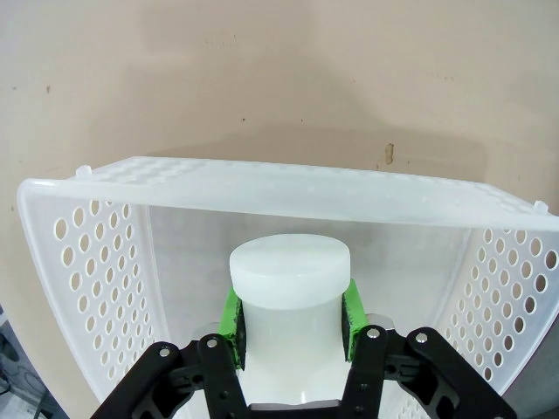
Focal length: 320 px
Q: Given 10 centimetres, is point (135,128) nearer the camera than that?
A: no
Q: How far do you reckon point (378,202) is from point (28,180)?
A: 10.6 centimetres
Q: Tell me the distance from the camera to point (51,312).
A: 20.2 centimetres
